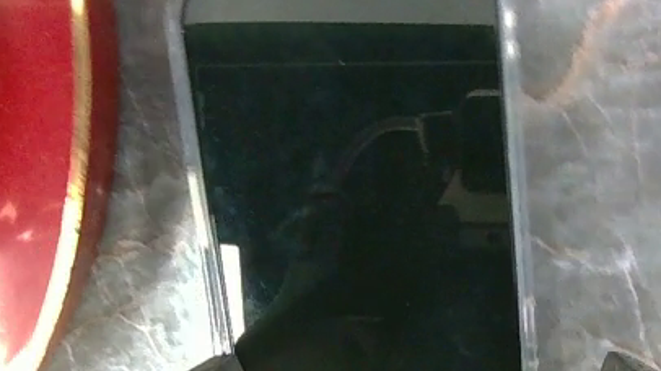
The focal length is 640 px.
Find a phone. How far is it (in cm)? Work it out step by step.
Location: (344, 75)
Opposite edges: (209, 281), (526, 247)
Size in the image = sqrt((526 - 209)**2 + (281 - 247)**2) = 319 px
True size ~ 7.9 cm
Depth = focal length * true size / size in the image = 640 * 7.9 / 319 = 15.8 cm
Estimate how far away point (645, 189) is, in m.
0.146
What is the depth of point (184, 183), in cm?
15.5
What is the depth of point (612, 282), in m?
0.152
